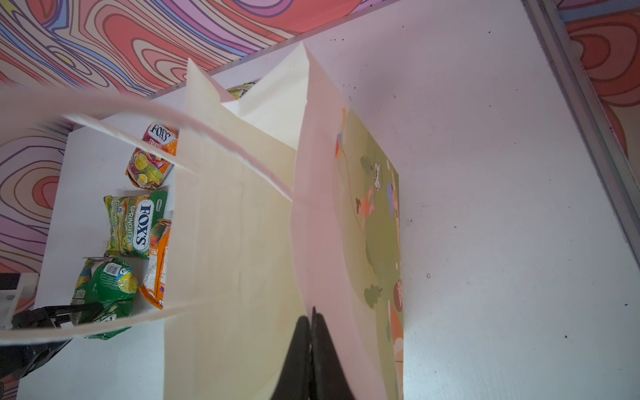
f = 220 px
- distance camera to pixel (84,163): 0.619 m.
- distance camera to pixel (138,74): 0.558 m.
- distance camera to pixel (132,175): 0.496 m.
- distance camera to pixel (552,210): 0.278 m.
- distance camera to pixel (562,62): 0.336 m.
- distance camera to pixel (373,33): 0.416 m.
